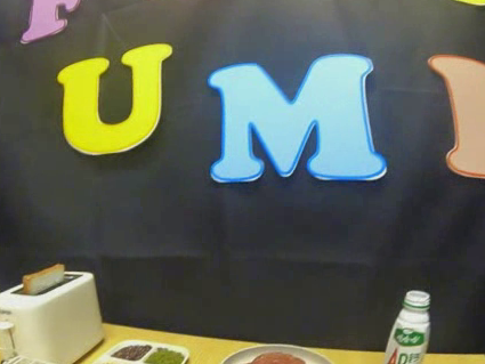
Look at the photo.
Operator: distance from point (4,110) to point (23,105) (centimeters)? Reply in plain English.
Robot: The real-world distance between point (4,110) and point (23,105) is approximately 7.8 centimeters.
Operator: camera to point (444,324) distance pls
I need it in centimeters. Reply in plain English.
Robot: Point (444,324) is at a depth of 63.2 centimeters.
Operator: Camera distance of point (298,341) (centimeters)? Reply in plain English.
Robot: The range from the camera to point (298,341) is 69.3 centimeters.
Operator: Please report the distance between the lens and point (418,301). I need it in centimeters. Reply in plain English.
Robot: The range from the camera to point (418,301) is 45.2 centimeters.
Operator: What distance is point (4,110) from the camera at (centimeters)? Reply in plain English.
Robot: The camera is separated from point (4,110) by 91.5 centimeters.
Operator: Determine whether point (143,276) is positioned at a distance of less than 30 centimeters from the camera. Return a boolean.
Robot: False
